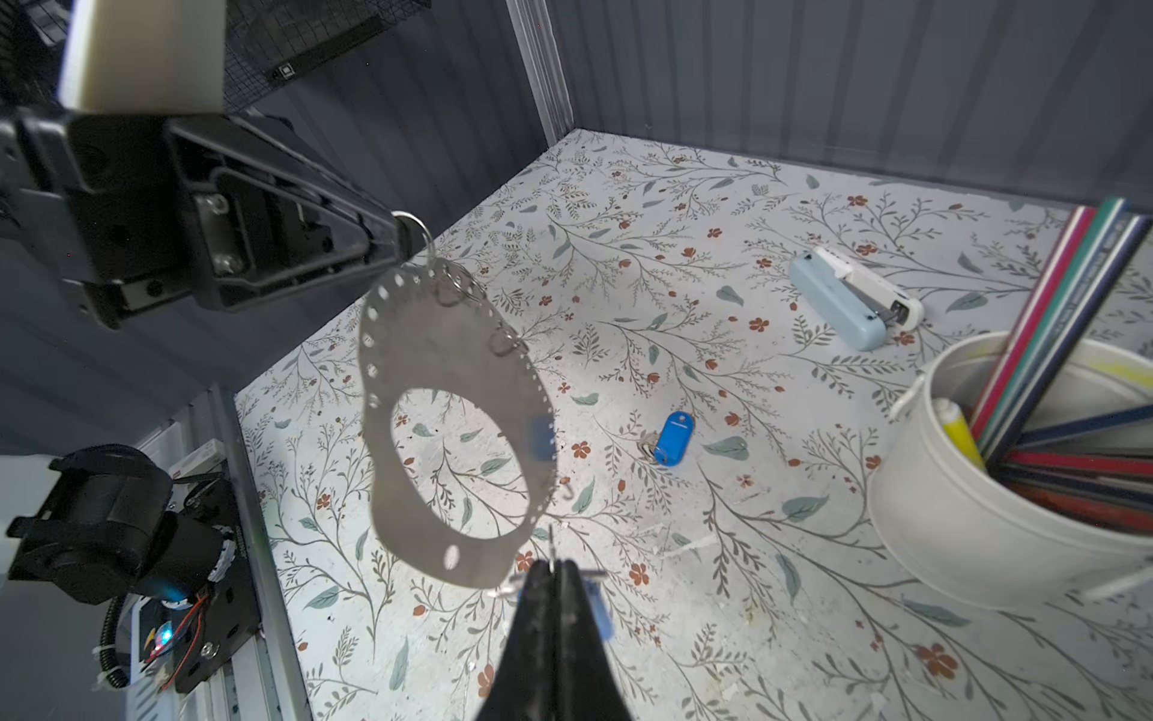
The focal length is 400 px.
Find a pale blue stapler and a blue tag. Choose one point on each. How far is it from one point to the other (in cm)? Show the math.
Pale blue stapler: at (854, 298), depth ≈ 33.4 cm
Blue tag: at (678, 426), depth ≈ 34.1 cm
Gap across the image ≈ 17.6 cm
Depth gap = 34.1 − 33.4 = 0.7 cm
Total distance = √(gap across the image² + depth gap²) = √(17.6² + 0.7²) = 17.6 cm
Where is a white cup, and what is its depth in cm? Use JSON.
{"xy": [998, 551], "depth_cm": 18.5}
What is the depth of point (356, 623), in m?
0.327
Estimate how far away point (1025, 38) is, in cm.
34.1
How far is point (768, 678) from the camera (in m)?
0.235
